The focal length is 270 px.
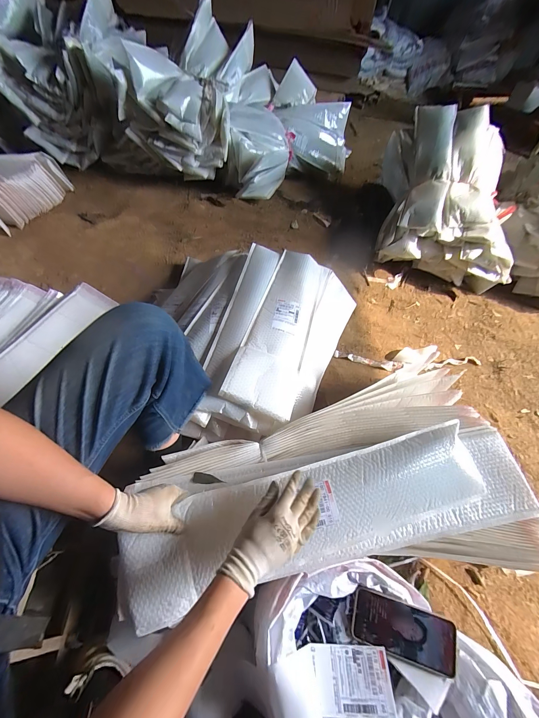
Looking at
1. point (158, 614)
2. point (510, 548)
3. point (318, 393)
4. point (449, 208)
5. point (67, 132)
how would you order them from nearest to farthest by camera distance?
point (158, 614), point (510, 548), point (318, 393), point (449, 208), point (67, 132)

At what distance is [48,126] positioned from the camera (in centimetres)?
133.5

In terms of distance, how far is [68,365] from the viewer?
15.35 inches

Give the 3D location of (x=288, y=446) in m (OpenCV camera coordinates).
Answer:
(0.042, 0.193, 0.601)

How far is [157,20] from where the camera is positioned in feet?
4.805

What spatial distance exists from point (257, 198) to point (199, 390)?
116.1 cm

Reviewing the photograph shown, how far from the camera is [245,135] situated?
4.191ft

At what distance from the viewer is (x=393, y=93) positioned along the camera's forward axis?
1.979 metres

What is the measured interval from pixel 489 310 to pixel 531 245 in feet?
0.901

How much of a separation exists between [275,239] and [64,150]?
121.4cm

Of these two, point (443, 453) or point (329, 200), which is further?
point (329, 200)

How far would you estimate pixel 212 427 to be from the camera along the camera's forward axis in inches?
27.30

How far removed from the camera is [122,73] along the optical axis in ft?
3.923

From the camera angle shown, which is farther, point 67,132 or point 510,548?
point 67,132

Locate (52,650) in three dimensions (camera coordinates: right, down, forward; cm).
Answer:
(-40.2, 53.9, 50.2)

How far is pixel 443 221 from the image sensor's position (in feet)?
3.357

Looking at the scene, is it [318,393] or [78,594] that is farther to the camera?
[318,393]

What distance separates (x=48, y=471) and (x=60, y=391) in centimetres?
10.5

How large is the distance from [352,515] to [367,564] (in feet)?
0.362

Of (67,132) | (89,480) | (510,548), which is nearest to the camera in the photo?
(89,480)

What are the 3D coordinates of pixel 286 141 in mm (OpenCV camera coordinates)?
(82, -1072, 1338)

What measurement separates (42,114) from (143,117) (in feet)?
1.716

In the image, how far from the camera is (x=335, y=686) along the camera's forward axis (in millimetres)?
426
